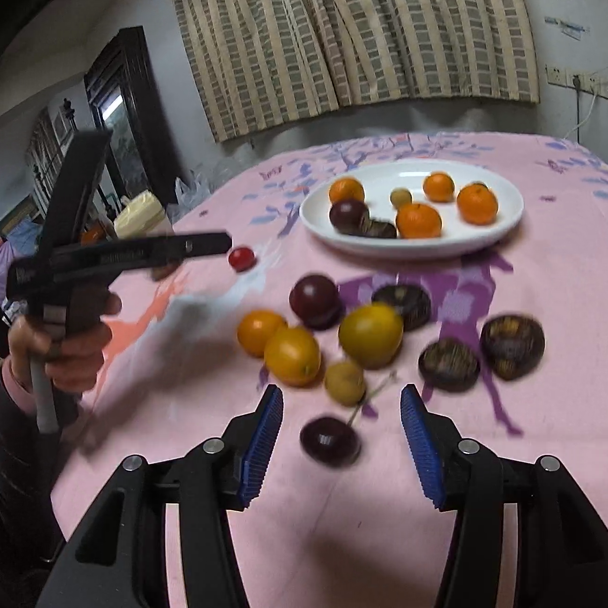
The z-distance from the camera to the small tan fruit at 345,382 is 16.0 cm.
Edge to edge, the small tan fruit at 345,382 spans 2.4 cm.
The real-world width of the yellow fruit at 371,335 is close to 4.0 cm.
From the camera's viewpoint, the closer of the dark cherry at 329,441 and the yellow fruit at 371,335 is the dark cherry.
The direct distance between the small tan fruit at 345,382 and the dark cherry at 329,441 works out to 3.8 cm.
